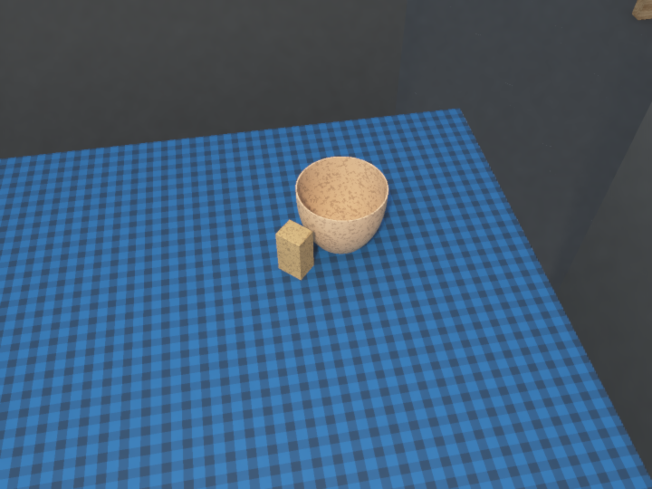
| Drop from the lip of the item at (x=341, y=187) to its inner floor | 2.6 inches |
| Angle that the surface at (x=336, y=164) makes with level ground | 89° |
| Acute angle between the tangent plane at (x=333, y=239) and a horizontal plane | 81° |
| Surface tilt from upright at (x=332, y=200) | 24° |
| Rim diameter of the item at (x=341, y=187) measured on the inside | 3.7 inches |
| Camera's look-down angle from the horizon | 50° |
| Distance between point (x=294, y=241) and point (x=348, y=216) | 4.4 inches |
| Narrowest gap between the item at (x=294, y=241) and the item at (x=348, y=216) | 0.3 inches |
